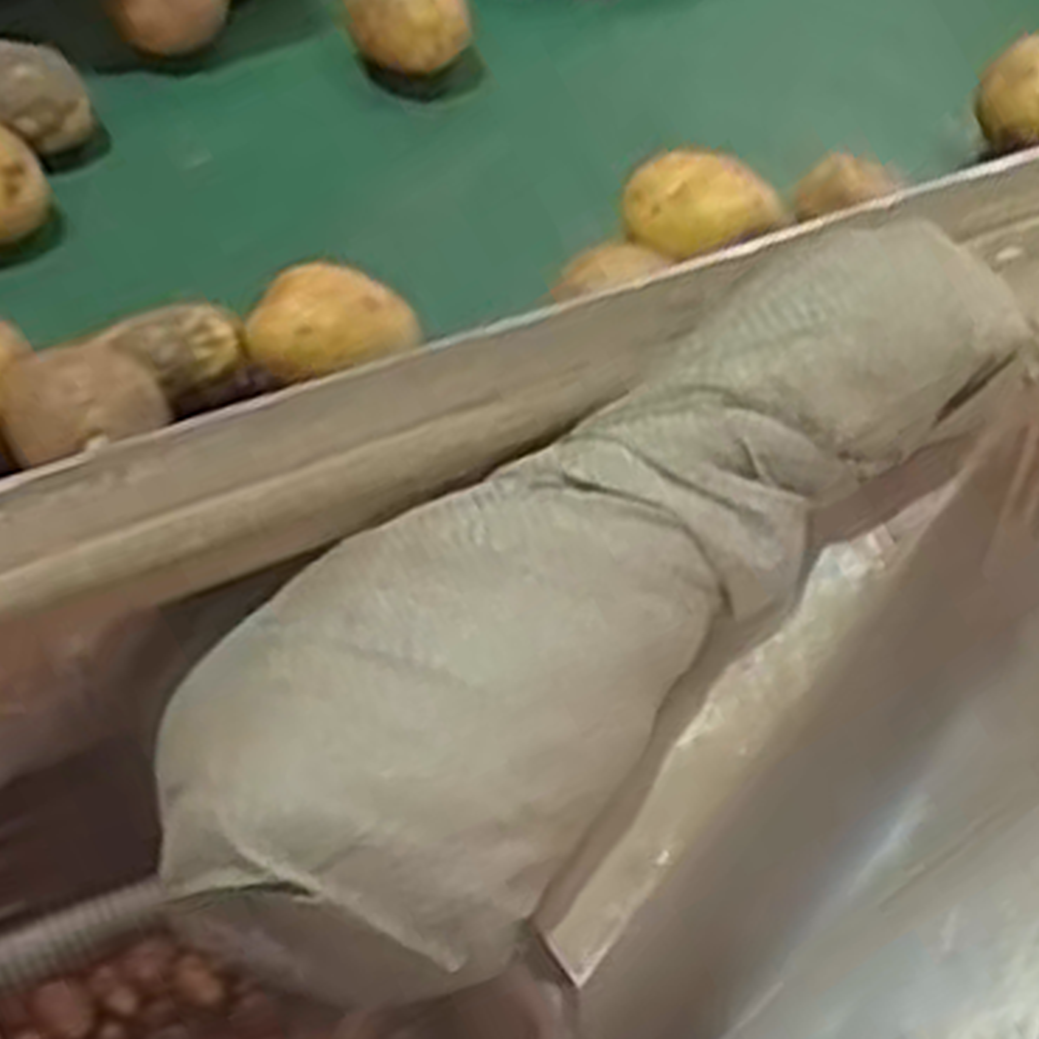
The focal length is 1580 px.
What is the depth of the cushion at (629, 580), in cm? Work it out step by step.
Edge pixels: (901, 219), (269, 972)
Physical size ~ 28.7 cm
Size in pixels = sqrt((901 - 269)**2 + (972 - 219)**2) = 983 px
Depth = focal length * physical size / size in pixels = 1580 * 28.7 / 983 = 46.1 cm
